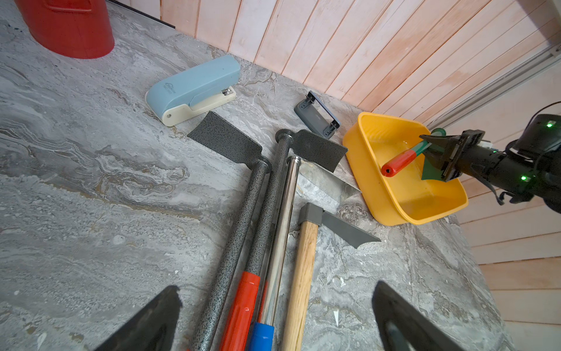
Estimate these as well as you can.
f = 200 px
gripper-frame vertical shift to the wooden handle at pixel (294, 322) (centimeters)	16.8 down
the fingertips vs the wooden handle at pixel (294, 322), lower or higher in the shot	higher
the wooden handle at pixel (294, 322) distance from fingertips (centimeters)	18.7
